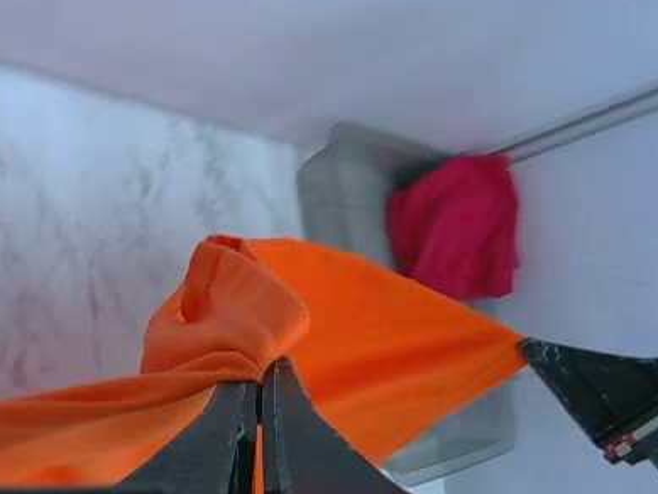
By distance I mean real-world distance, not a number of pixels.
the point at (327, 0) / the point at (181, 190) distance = 247 mm
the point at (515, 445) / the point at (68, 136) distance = 700 mm
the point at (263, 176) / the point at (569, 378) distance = 445 mm
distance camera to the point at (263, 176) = 797 mm
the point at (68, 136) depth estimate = 603 mm
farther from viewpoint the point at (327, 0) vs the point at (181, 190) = The point at (181, 190)
